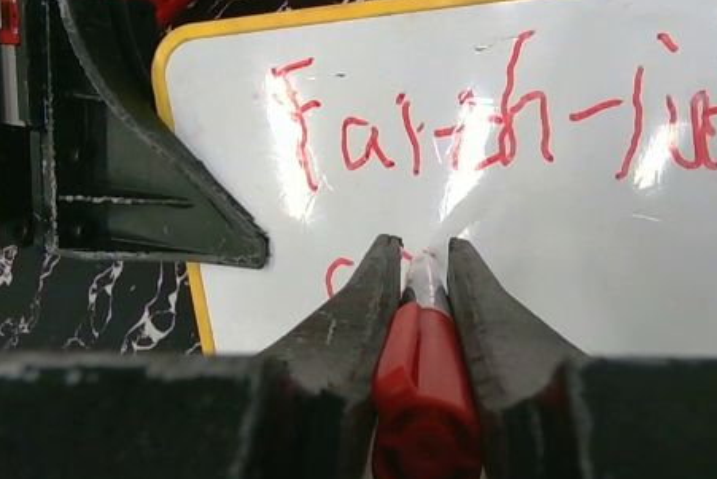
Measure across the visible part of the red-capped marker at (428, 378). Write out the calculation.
Real size ≈ 1.2 cm
Edge pixels: (372, 378), (468, 378)
Size in pixels = 468 − 372 = 96 px
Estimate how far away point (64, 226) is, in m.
0.238
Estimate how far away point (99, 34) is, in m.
0.232
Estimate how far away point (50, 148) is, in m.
0.229
